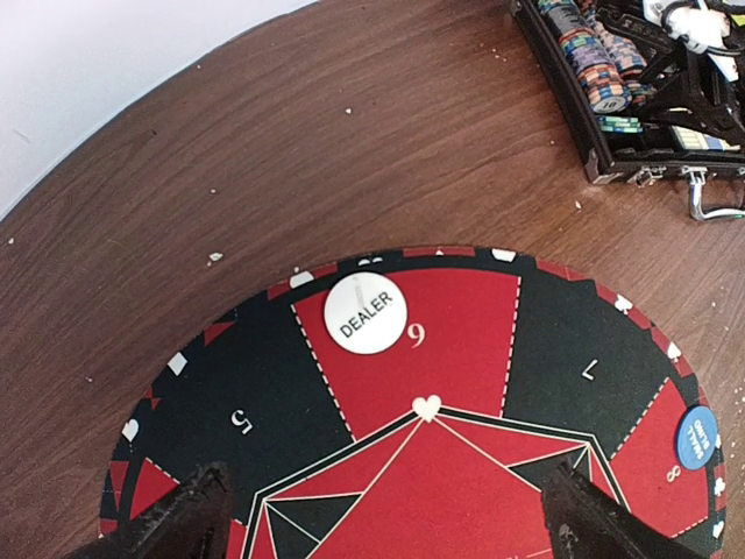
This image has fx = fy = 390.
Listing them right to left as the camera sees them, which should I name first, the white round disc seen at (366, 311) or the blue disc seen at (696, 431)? The blue disc
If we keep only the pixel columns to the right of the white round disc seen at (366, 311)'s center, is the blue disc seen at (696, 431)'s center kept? Yes
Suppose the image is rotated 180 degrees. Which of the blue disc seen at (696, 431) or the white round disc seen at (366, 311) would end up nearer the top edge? The blue disc
